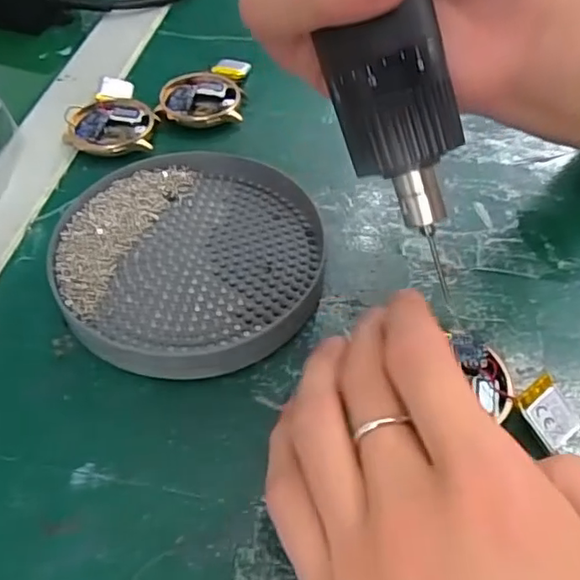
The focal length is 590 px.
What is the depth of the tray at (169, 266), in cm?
25.3
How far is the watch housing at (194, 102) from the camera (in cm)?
33.3
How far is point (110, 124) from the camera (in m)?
0.310
